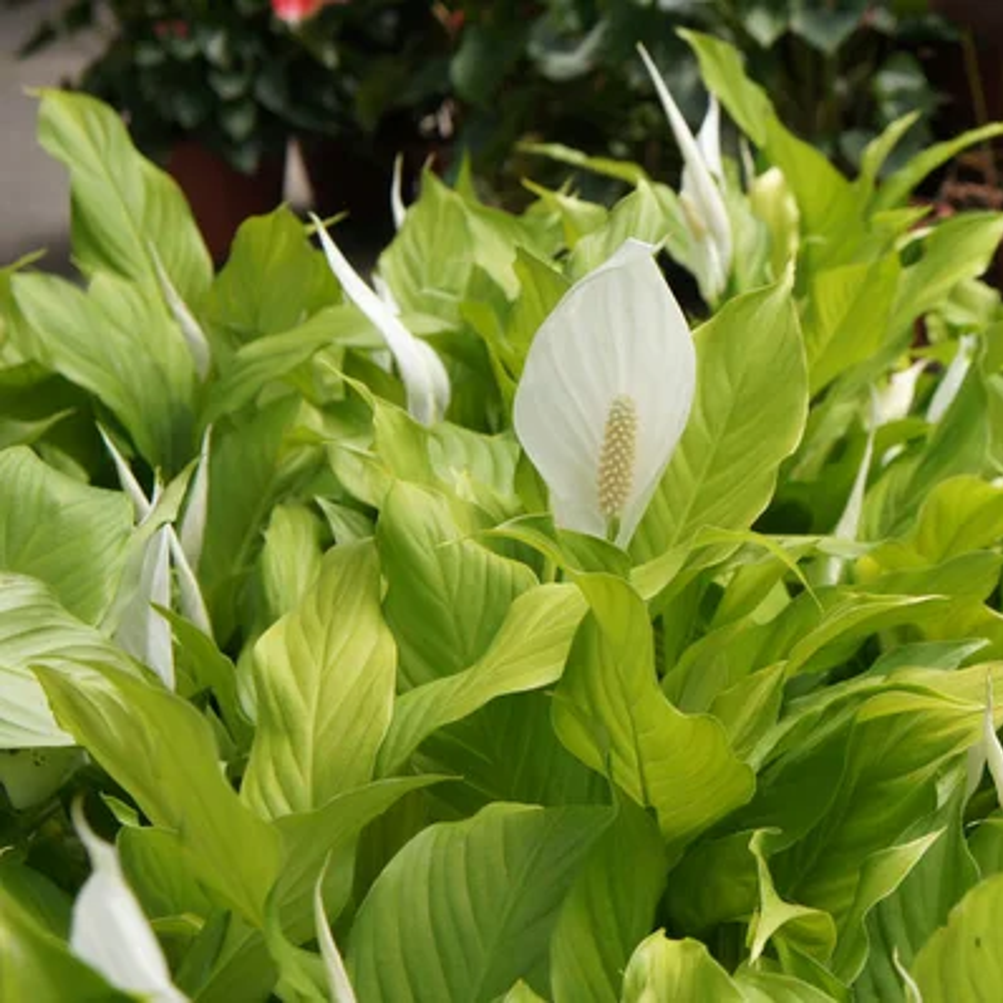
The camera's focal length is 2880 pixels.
line length the white spathe at (608, 394) to pixel (298, 774): 18.7 cm.
pixel (23, 706) → pixel (182, 777) length: 10.6 cm.
pixel (23, 706) z distance from camera: 108.1 cm.
the white spathe at (608, 394) depth estimate: 111.1 cm.
pixel (747, 356) camera range: 120.6 cm.
lens-to-pixel (298, 774) distance: 109.0 cm.
distance camera to pixel (182, 777): 100.9 cm.
